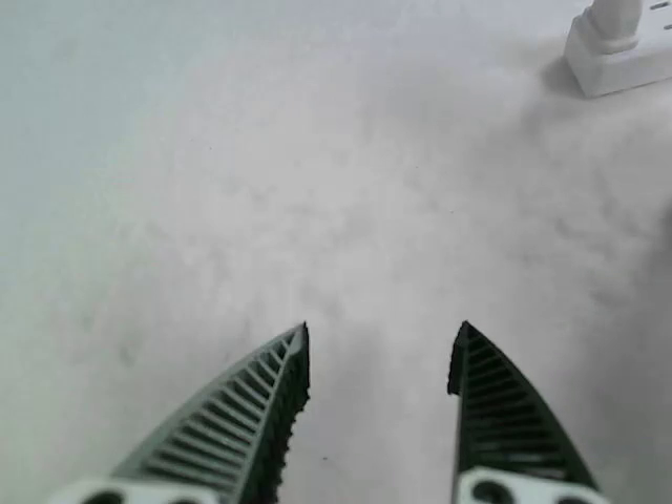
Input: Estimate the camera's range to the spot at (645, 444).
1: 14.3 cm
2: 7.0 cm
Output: 1
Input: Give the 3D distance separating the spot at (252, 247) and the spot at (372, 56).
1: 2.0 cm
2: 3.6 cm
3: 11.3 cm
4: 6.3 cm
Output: 3
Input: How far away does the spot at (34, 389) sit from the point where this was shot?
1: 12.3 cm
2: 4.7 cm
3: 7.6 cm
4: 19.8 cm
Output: 4
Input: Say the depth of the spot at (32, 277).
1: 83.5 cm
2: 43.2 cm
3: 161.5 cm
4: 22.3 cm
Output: 4
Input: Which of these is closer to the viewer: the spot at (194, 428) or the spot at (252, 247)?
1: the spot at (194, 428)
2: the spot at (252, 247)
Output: 1
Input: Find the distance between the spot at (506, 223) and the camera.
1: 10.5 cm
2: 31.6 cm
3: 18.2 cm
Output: 3
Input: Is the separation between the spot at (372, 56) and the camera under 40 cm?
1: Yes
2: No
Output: 1
